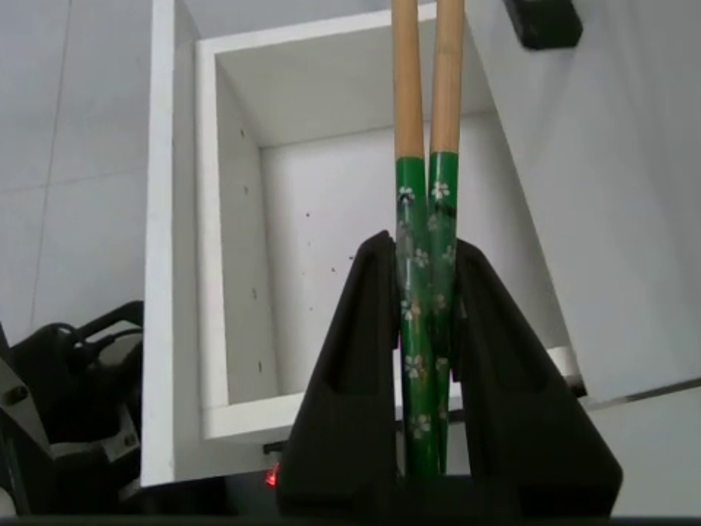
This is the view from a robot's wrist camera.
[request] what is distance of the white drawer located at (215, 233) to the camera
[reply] Somewhere near 348 millimetres.
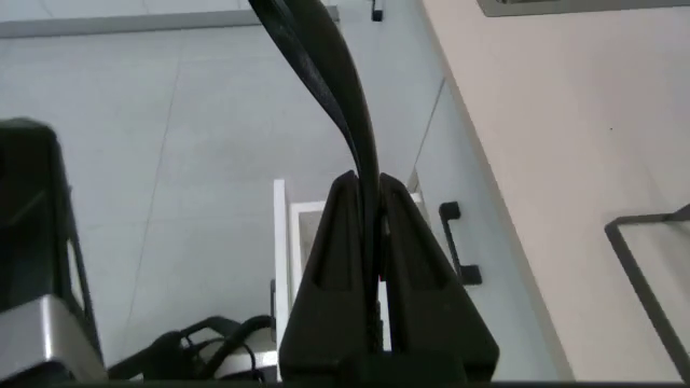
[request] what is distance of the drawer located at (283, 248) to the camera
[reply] Somewhere near 508 millimetres.
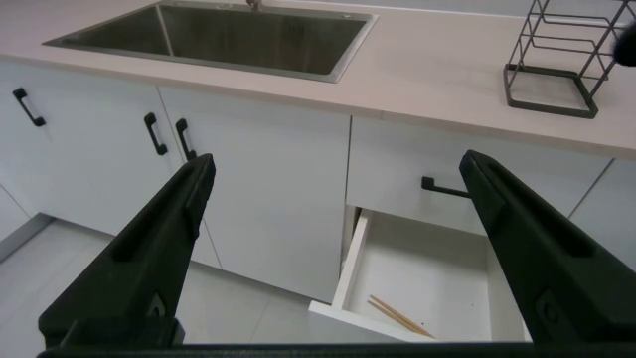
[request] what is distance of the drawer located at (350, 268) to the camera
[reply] Somewhere near 593 millimetres.
